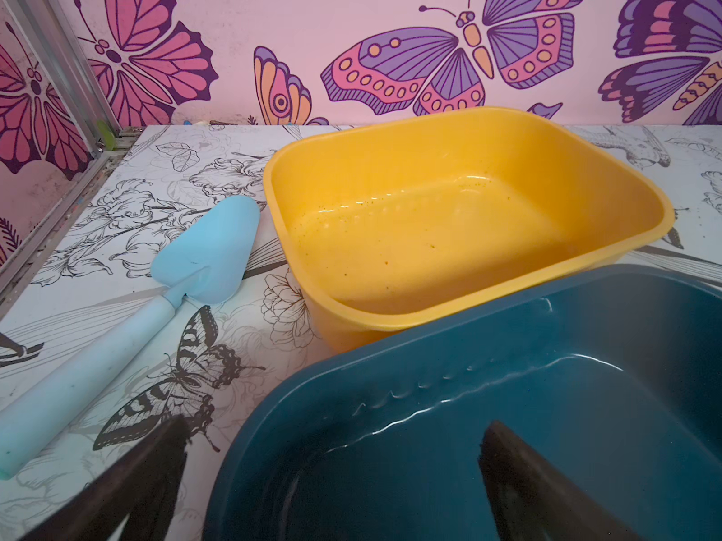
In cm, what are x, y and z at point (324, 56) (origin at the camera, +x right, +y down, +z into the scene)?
(-4.5, -23.9, 35.6)

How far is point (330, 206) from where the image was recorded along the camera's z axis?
264mm

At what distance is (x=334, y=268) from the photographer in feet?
0.766

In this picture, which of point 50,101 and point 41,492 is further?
point 50,101

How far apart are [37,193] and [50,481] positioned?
12.39 inches

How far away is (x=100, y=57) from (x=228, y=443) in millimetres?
448

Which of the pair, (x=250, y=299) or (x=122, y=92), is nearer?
(x=250, y=299)

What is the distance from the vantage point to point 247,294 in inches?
8.46

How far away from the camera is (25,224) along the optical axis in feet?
0.945

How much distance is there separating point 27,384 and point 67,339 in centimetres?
2.9

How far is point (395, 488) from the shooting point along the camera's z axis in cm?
15.3

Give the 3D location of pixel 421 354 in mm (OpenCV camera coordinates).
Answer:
(27, 36, 142)

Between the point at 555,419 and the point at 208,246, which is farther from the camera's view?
the point at 208,246

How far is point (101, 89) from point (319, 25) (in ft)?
0.950

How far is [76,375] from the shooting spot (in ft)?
0.484

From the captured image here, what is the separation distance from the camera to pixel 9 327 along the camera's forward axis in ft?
0.604

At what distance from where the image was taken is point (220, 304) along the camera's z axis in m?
0.207

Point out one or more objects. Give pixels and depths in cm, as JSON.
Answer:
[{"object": "pale-blue scoop", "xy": [127, 328], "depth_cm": 17.1}]
